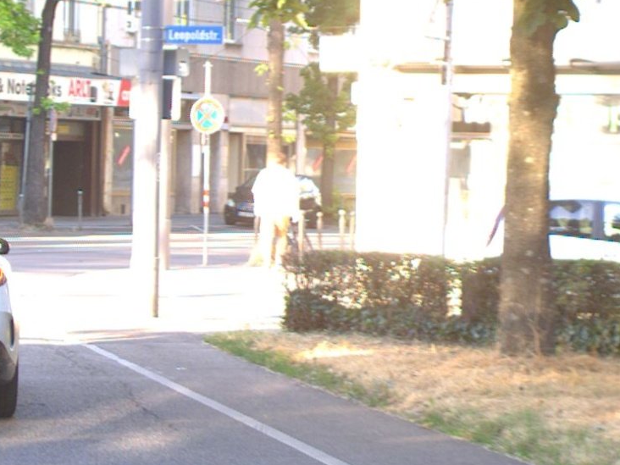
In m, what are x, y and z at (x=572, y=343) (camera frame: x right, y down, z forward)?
(1.86, 0.78, 20.57)

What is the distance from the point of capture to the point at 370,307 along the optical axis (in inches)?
1048

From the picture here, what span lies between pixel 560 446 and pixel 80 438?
2.69 meters

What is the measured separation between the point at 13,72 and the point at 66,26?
2.77 metres

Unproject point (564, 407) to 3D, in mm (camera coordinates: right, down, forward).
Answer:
(1519, 1040, 17366)

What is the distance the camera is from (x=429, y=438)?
55.0 ft

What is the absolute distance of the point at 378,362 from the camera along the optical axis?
21.6 metres

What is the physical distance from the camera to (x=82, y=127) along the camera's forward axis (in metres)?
72.5

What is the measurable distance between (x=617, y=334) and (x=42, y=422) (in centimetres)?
693

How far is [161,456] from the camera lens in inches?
608

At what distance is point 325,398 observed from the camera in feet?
64.0

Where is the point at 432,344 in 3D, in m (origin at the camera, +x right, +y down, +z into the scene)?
(1.00, 0.91, 23.72)

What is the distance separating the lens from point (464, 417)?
1784 centimetres

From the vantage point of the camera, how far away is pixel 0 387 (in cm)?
1705

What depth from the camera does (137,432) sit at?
16.9 m

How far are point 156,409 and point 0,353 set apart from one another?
2063 millimetres

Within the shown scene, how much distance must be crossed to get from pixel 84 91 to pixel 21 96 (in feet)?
5.81
